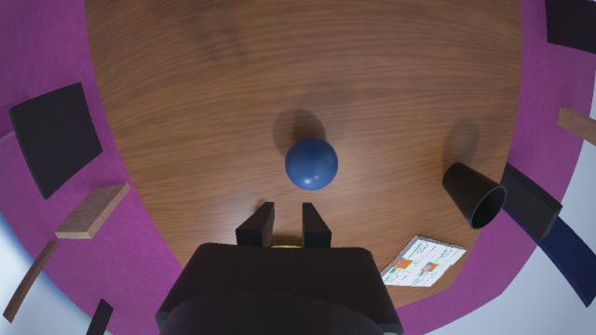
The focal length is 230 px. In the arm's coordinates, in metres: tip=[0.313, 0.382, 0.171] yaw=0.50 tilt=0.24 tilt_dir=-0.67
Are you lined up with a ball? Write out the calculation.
Ball: pixel (311, 163)
Going straight down, the gripper lands at: (283, 140)
Offset right in the image ≈ 0.030 m
Offset up in the image ≈ -0.004 m
Image right, in the arm's axes = (cos(yaw), sin(yaw)) = (cos(0.50), sin(0.50)) = (0.878, 0.479)
Image up, in the arm's axes = (-sin(yaw), cos(yaw)) = (-0.479, 0.878)
Move = offset right * image right + offset up * image up = 0.030 * (0.878, 0.479) + (-0.004) * (-0.479, 0.878) = (0.028, 0.011) m
Target = tip + move = (0.313, 0.382) + (0.028, 0.011) = (0.341, 0.393) m
Distance to move = sqrt(0.028^2 + 0.011^2) = 0.030 m
Lined up (within 0.02 m)? 0.030 >= 0.02, so no
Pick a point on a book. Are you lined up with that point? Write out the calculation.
Book: pixel (418, 259)
Going straight down, the gripper lands at: (283, 140)
Offset right in the image ≈ 0.304 m
Offset up in the image ≈ -0.287 m
Image right, in the arm's axes = (cos(yaw), sin(yaw)) = (cos(0.50), sin(0.50)) = (0.878, 0.479)
Image up, in the arm's axes = (-sin(yaw), cos(yaw)) = (-0.479, 0.878)
Move = offset right * image right + offset up * image up = 0.304 * (0.878, 0.479) + (-0.287) * (-0.479, 0.878) = (0.404, -0.106) m
Target = tip + move = (0.313, 0.382) + (0.404, -0.106) = (0.717, 0.276) m
Distance to move = sqrt(0.404^2 + (-0.106)^2) = 0.418 m
Lined up (within 0.02 m)? 0.418 >= 0.02, so no
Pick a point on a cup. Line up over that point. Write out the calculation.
Cup: pixel (472, 193)
Going straight down, the gripper lands at: (283, 140)
Offset right in the image ≈ 0.281 m
Offset up in the image ≈ -0.051 m
Image right, in the arm's axes = (cos(yaw), sin(yaw)) = (cos(0.50), sin(0.50)) = (0.878, 0.479)
Image up, in the arm's axes = (-sin(yaw), cos(yaw)) = (-0.479, 0.878)
Move = offset right * image right + offset up * image up = 0.281 * (0.878, 0.479) + (-0.051) * (-0.479, 0.878) = (0.271, 0.090) m
Target = tip + move = (0.313, 0.382) + (0.271, 0.090) = (0.584, 0.472) m
Distance to move = sqrt(0.271^2 + 0.090^2) = 0.286 m
Lined up before the move (within 0.02 m)? 0.286 >= 0.02, so no
